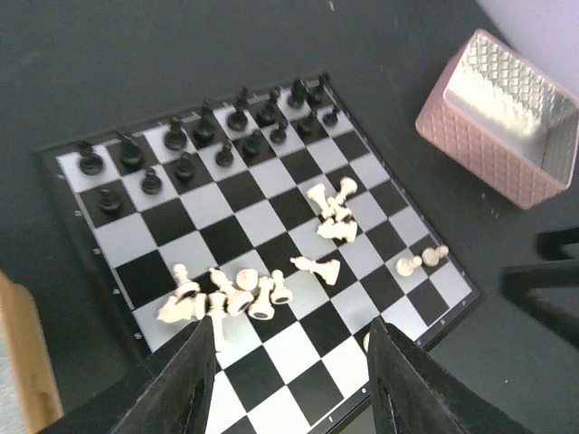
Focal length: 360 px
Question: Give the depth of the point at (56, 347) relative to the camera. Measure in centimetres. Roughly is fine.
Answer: 22 cm

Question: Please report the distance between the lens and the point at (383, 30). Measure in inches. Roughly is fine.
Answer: 19 in

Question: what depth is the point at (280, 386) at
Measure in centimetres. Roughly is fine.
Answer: 24 cm

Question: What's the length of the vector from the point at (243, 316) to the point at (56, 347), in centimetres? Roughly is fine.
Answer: 12 cm

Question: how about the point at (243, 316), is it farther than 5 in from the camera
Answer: yes

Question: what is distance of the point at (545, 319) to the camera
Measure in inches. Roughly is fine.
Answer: 7 in

